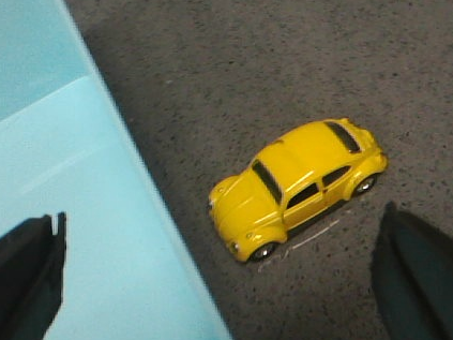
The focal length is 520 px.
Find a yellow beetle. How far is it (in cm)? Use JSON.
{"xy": [325, 162], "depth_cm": 28.5}
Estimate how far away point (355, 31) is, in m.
0.381
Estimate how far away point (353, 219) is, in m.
0.303
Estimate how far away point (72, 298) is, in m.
0.316
